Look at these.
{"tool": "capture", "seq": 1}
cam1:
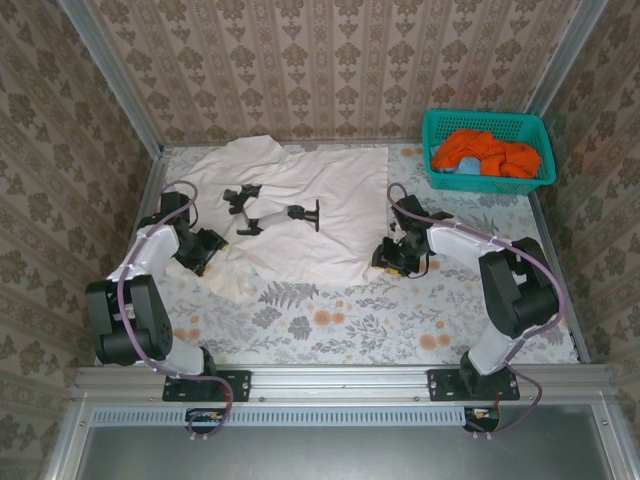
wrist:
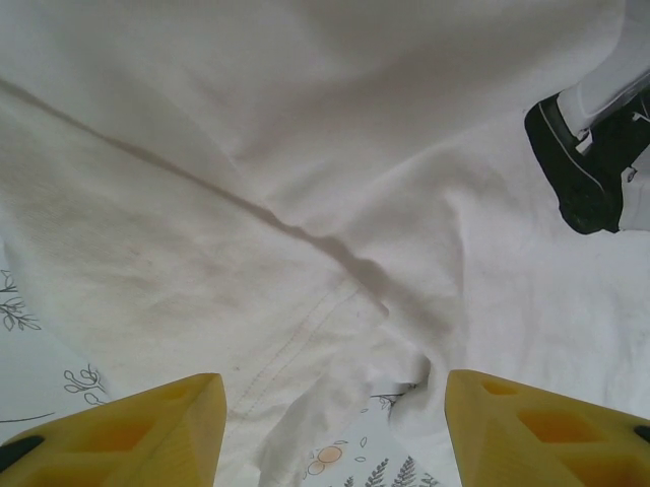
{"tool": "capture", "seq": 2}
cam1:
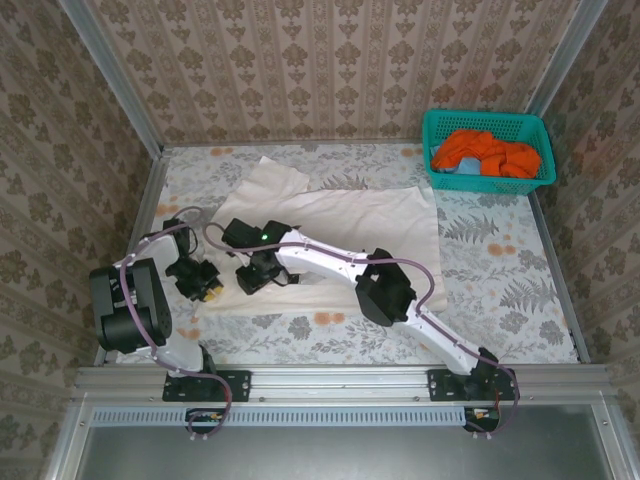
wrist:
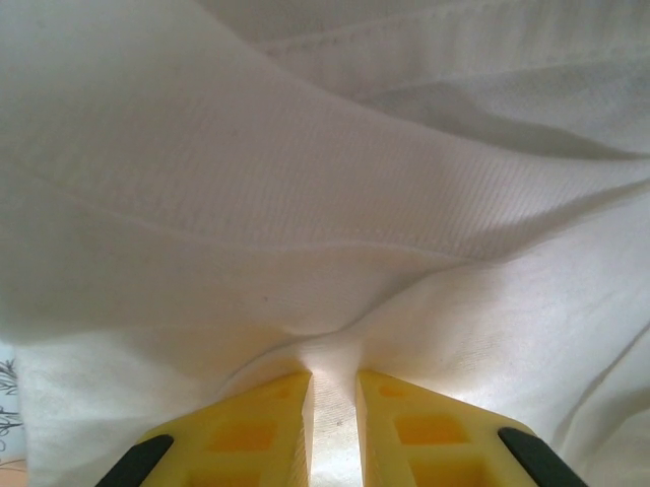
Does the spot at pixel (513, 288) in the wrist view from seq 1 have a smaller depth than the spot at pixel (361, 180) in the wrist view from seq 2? No
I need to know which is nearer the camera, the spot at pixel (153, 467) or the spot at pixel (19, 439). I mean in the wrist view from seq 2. The spot at pixel (153, 467)
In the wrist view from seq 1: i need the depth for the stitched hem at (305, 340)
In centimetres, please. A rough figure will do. 16 cm
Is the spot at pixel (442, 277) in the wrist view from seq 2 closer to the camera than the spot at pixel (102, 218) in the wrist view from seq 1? Yes
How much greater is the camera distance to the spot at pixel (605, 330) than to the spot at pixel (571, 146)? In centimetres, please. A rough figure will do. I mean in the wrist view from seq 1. 6 cm
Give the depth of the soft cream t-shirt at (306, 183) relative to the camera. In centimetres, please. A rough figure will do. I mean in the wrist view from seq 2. 7 cm
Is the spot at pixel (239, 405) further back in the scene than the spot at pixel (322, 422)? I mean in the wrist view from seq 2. No
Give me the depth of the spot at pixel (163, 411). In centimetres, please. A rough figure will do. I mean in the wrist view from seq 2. 9 cm
